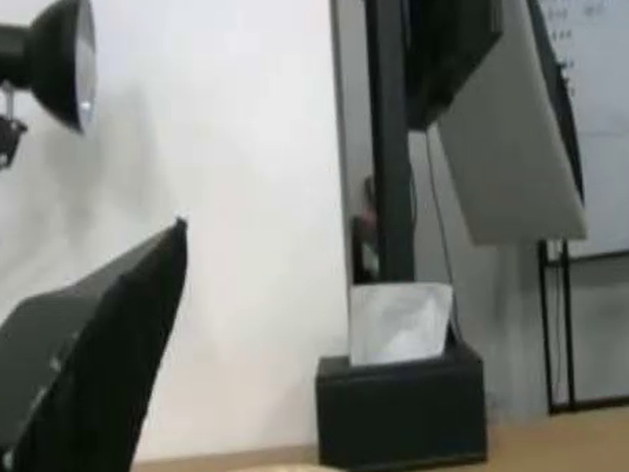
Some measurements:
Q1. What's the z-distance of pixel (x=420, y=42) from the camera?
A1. 42.0 in

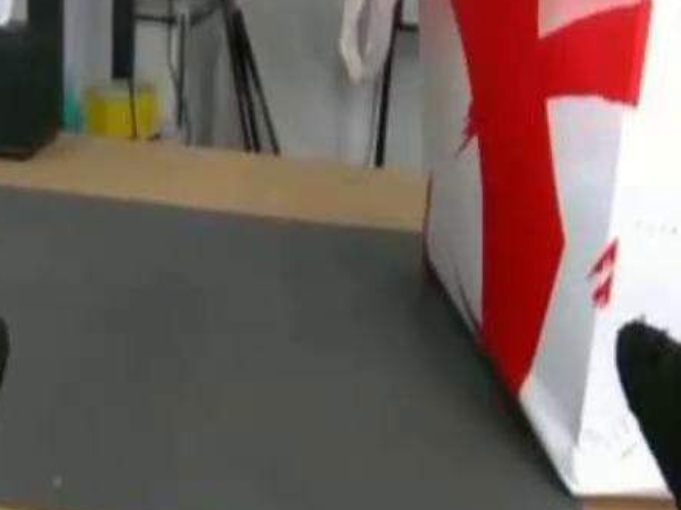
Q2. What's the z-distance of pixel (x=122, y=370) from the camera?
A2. 15.5 in

